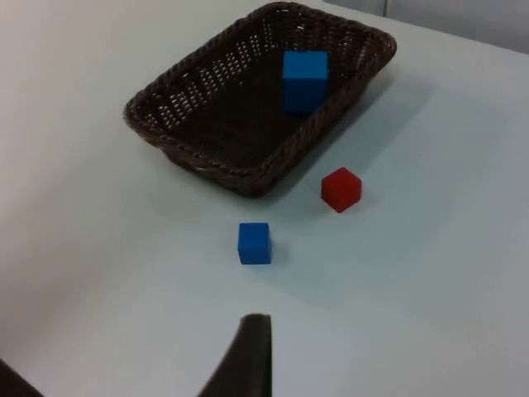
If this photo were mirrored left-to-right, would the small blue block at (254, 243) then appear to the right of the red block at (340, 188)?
Yes.

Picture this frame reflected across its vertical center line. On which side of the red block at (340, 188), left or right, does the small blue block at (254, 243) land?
Right.

